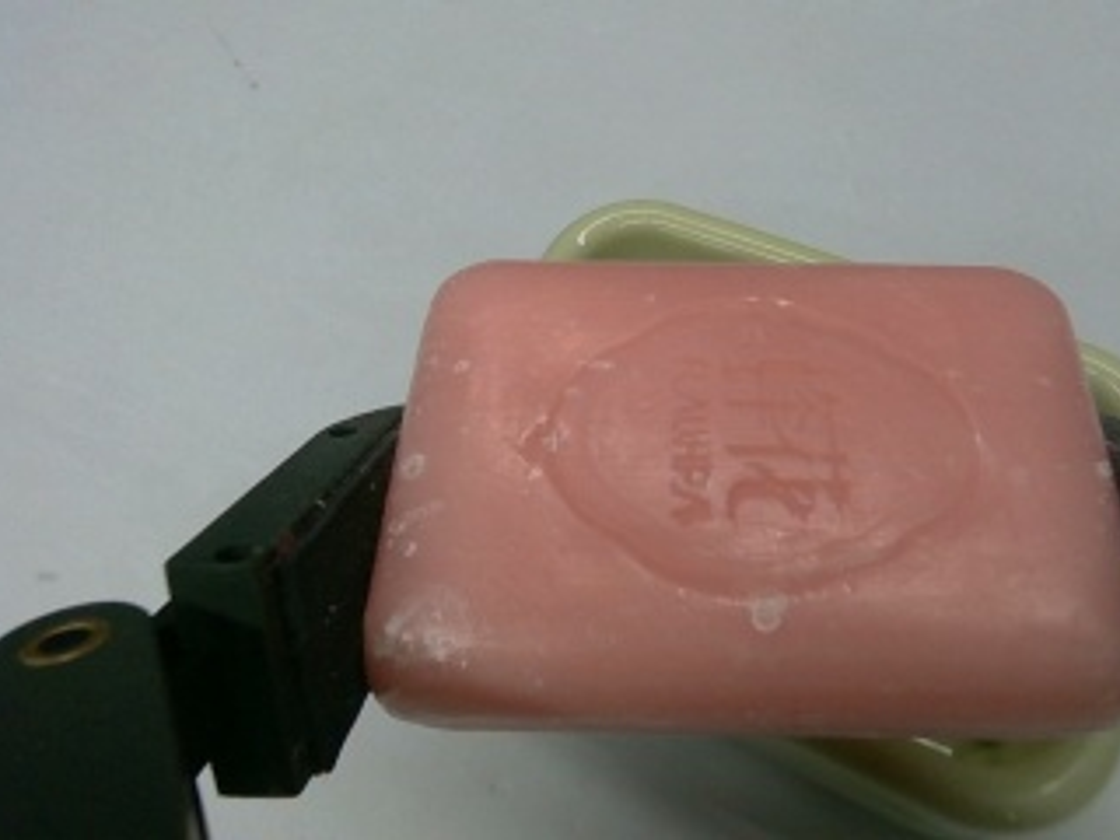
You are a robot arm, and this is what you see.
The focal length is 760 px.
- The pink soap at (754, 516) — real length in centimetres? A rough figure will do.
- The longest side of the pink soap at (754, 516) is approximately 7 cm.
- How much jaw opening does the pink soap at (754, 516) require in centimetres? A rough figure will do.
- To fit around the pink soap at (754, 516), the fingers should spread 5 cm.
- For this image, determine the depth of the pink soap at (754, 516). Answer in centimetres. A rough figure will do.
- The picture puts the pink soap at (754, 516) at a depth of 7 cm.
